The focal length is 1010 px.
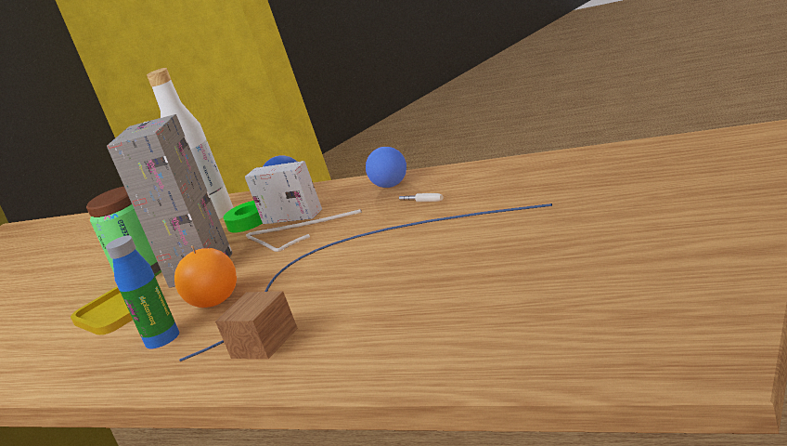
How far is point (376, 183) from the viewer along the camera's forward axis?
4.558ft

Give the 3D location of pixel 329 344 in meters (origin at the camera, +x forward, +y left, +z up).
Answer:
(1.036, 0.065, -0.124)

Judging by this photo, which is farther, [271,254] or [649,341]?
[271,254]

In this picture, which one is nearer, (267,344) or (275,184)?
(267,344)

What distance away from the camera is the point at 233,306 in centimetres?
107.9

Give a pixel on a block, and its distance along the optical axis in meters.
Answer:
[256,325], 1.035 meters

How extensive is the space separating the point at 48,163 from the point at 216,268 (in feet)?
9.41

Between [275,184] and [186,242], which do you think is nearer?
[186,242]

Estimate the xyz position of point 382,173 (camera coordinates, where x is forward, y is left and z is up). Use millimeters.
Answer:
(1373, 14, 67)

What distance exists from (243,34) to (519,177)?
2.40 metres

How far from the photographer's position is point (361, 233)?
1.28 m

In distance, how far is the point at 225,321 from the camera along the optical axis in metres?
1.05

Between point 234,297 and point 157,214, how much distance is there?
0.504ft

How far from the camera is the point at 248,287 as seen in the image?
4.057 ft

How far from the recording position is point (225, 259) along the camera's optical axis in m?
1.20

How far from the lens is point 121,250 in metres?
1.12

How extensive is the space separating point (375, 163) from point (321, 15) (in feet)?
10.90

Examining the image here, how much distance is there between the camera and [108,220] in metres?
1.32
